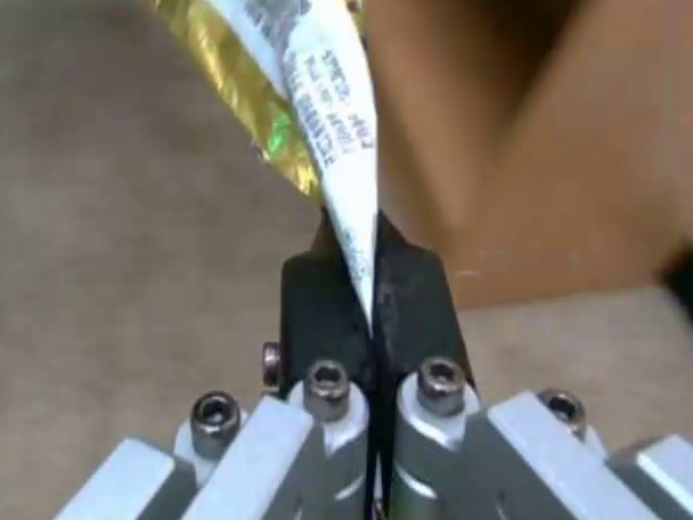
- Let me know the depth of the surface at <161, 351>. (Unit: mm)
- It's roughly 381mm from the lens.
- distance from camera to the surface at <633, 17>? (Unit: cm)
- The depth is 35.2cm.
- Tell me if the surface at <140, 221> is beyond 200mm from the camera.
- Yes
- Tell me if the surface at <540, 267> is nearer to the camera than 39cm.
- No
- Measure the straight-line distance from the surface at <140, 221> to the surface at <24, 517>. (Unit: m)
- Around 0.185m.
